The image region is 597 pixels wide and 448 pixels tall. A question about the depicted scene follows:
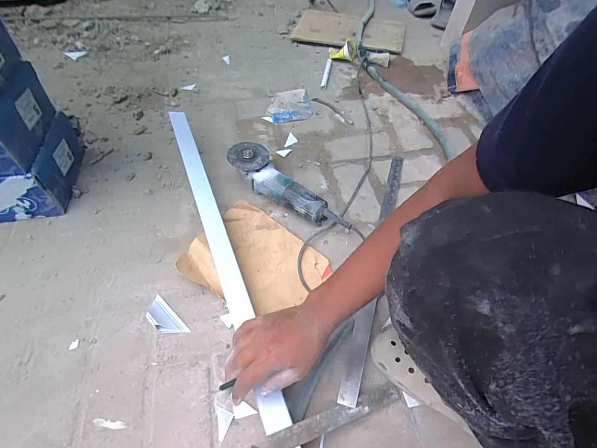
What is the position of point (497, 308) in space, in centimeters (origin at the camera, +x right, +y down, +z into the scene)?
(11.3, 4.8, 19.4)

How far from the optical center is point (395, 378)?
0.567 m

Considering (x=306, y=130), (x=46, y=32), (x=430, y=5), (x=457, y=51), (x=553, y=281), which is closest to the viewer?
(x=553, y=281)

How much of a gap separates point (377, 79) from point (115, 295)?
96.2cm

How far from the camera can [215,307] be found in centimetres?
65.2

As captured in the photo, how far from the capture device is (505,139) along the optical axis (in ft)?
1.025

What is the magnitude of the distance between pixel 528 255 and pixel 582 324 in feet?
0.162

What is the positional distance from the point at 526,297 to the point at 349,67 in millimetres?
1113

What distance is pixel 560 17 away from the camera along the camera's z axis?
2.514ft

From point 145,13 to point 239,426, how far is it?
1.531 metres

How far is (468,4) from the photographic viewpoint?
1072mm

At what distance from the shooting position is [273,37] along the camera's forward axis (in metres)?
1.281

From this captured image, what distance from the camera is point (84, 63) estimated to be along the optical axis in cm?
116.2

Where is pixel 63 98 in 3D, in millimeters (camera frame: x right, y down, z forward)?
(-724, -388, 1048)

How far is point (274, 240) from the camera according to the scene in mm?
731

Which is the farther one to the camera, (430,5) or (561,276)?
(430,5)

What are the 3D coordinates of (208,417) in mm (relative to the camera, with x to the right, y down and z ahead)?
(-147, 316, 553)

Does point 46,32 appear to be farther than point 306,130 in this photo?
Yes

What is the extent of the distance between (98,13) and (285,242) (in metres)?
1.308

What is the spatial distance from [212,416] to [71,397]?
0.239 metres

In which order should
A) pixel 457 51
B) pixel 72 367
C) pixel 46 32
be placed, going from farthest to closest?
pixel 46 32 → pixel 457 51 → pixel 72 367

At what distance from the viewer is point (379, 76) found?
3.582 feet
